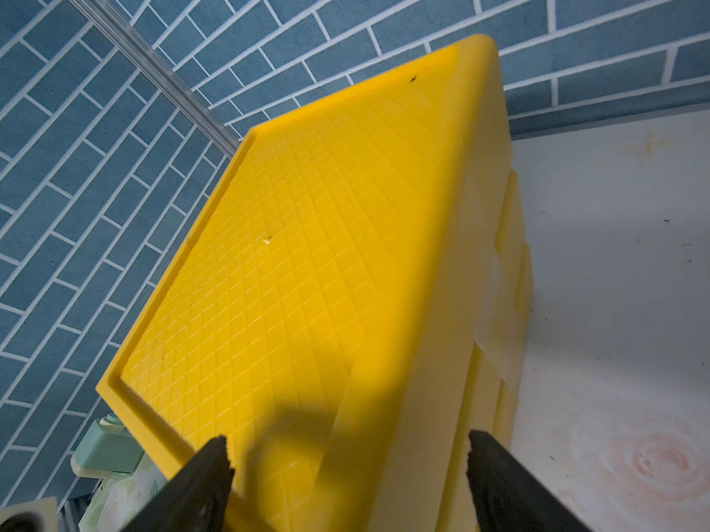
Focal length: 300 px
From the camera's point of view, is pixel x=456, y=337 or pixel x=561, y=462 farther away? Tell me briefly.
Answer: Pixel x=561, y=462 is the farther one.
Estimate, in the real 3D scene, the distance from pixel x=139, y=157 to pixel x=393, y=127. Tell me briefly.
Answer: About 25.0 inches apart.
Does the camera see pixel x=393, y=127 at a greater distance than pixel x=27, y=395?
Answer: no
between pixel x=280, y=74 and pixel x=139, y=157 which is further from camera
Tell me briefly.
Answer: My answer is pixel x=139, y=157.
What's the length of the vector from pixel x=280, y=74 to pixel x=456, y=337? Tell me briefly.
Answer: It's about 20.4 inches.
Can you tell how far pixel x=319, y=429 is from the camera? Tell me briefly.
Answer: Close to 3.6 inches.
